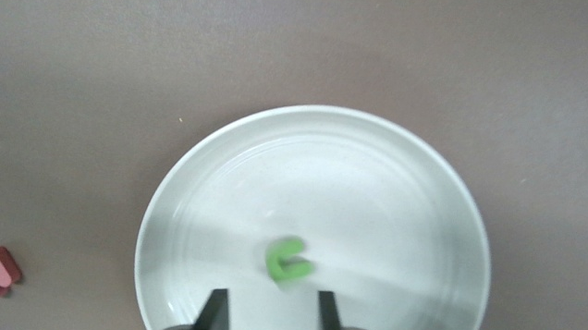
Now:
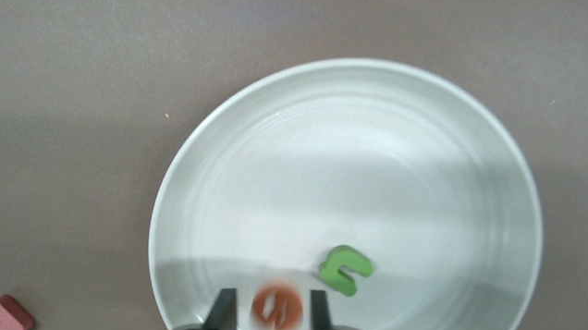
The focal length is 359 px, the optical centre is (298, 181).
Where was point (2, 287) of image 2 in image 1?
[0, 239]
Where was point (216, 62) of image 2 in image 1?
[234, 83]
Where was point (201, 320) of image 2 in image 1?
[171, 307]
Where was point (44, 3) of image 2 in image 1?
[97, 2]
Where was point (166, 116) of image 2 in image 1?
[180, 120]
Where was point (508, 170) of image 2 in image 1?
[469, 233]
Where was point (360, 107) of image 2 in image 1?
[350, 150]
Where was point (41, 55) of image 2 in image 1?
[83, 45]
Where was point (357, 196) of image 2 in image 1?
[333, 226]
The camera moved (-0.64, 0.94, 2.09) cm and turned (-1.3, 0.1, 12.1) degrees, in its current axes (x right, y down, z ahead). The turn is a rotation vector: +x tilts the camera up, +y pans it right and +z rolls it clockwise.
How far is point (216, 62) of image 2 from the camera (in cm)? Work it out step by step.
Same point in image 1: (234, 83)
Lens distortion: small
Corrected for the turn = (234, 83) rotated by (1.3, -0.1, -12.1) degrees = (213, 90)
Shift in y = 90 - 62 = 28 px
Pixels from centre = 90 - 181 = -91 px
Depth = (focal length * move down - pixels from centre * move ahead) / shift = (359 * 0.94 - (-91) * 2.09) / 28 = (337.46 - (-190.19)) / 28 = 527.65 / 28 = 18.8 cm
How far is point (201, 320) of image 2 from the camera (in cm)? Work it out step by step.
Same point in image 1: (171, 307)
Lens distortion: small
Corrected for the turn = (171, 307) rotated by (1.3, -0.1, -12.1) degrees = (200, 322)
Shift in y = 322 - 320 = 2 px, too small to triangulate
Depth: about 19.7 cm
